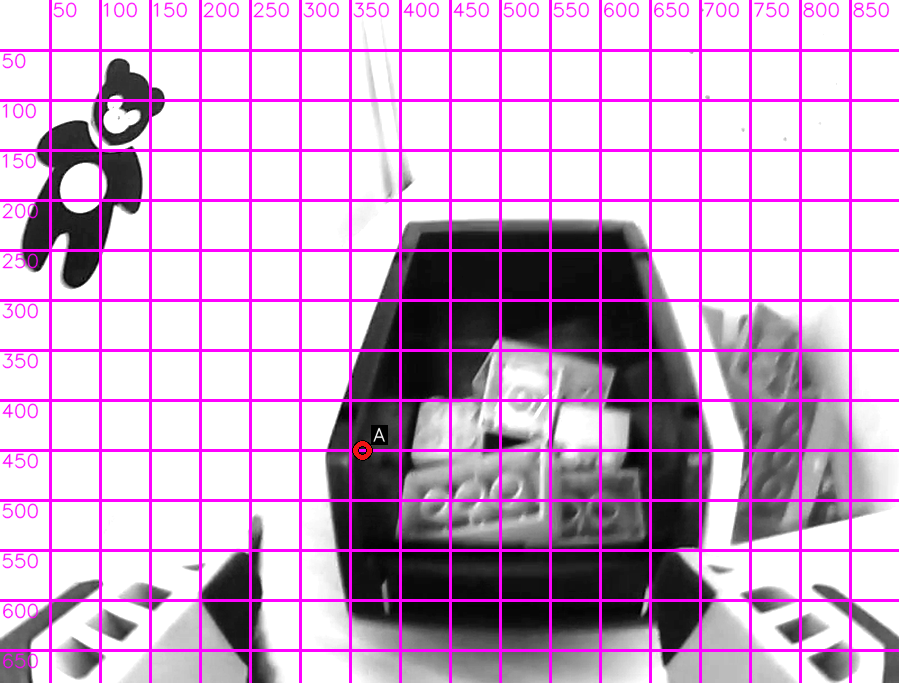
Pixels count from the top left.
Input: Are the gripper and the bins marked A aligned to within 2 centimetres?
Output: no
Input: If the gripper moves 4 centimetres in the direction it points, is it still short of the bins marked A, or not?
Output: yes
